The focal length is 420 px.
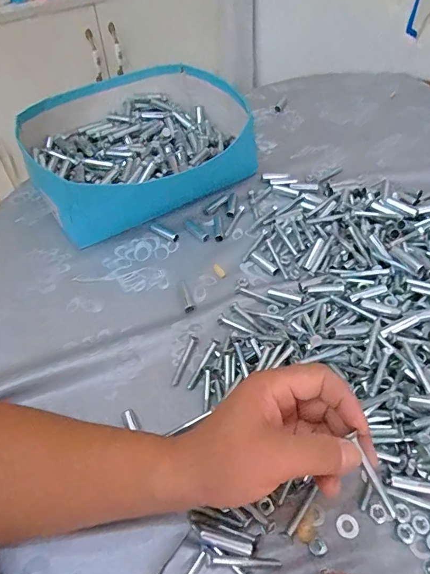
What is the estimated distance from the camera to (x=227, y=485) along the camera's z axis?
0.839ft

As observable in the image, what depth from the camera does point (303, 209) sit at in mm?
552

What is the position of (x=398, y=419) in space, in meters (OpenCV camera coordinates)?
(0.155, 0.112, 0.357)

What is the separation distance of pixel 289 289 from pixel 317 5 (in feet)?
3.33

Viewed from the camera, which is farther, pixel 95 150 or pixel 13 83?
pixel 13 83

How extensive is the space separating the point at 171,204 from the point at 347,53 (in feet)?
2.92

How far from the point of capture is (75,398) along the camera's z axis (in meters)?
0.39

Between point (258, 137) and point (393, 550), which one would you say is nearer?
point (393, 550)

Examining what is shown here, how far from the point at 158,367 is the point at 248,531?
6.48 inches

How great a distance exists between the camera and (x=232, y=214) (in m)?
0.55

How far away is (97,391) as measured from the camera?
1.311 feet

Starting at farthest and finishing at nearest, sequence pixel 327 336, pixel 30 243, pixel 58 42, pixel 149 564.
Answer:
pixel 58 42, pixel 30 243, pixel 327 336, pixel 149 564

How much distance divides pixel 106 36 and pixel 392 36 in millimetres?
726

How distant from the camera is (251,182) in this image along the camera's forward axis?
599 mm

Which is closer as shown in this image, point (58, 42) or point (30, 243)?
point (30, 243)

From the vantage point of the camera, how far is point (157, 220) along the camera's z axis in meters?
0.56

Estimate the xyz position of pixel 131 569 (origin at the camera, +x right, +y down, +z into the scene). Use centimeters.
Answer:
(-6.1, 20.8, 31.1)

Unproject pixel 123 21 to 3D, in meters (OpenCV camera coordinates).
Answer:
(-0.242, -0.699, 1.111)

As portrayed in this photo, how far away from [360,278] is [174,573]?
13.01 inches

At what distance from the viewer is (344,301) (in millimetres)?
446

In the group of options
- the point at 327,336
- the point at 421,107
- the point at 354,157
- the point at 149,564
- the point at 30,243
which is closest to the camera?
the point at 149,564

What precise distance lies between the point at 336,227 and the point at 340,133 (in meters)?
0.24

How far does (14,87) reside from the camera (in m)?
1.14
